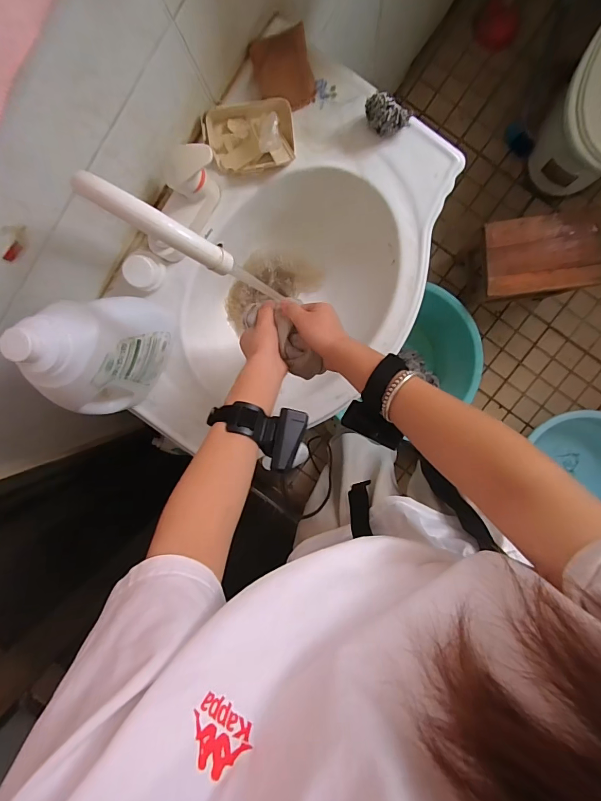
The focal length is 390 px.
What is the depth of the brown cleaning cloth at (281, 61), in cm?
54.8
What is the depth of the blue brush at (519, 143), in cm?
120.7
